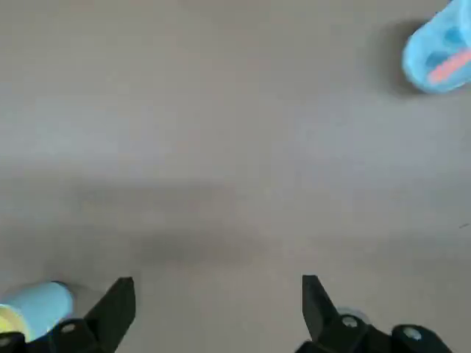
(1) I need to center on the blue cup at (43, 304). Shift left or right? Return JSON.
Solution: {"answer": "left"}
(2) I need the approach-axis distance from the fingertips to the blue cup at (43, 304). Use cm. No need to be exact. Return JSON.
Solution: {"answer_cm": 18}
